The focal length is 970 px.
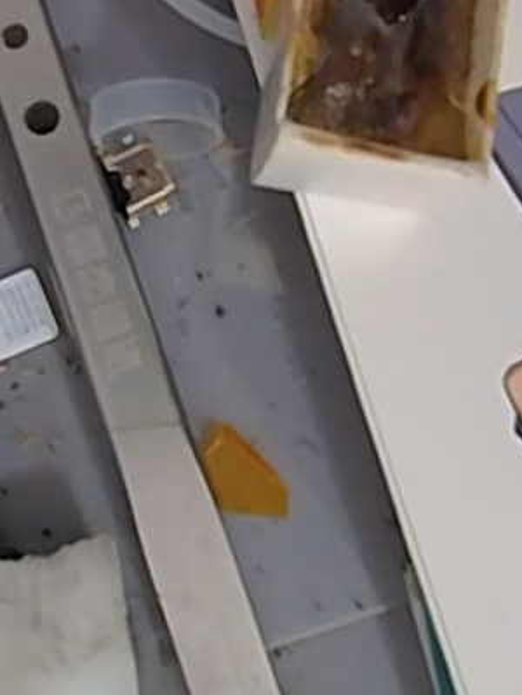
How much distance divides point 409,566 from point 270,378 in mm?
26

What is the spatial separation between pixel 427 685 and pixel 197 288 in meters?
0.051

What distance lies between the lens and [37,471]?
0.113m

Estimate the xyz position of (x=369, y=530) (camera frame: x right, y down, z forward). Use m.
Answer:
(0.012, 0.021, 0.115)

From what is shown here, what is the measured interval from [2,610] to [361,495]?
43 millimetres

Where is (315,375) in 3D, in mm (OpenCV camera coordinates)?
(6, 3, 117)

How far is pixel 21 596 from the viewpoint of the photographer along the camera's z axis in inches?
3.84

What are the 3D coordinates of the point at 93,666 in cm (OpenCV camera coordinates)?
(-1.7, 3.2, 9.9)

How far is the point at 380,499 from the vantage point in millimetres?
115

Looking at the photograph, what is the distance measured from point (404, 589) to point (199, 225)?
48 millimetres

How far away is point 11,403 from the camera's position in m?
0.113

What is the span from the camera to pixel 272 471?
0.114 m

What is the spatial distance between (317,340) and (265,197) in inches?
0.73

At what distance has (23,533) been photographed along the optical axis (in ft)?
0.365

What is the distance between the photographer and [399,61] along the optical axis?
0.336 feet

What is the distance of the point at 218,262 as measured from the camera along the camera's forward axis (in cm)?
11.8

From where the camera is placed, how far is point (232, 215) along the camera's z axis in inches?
4.66
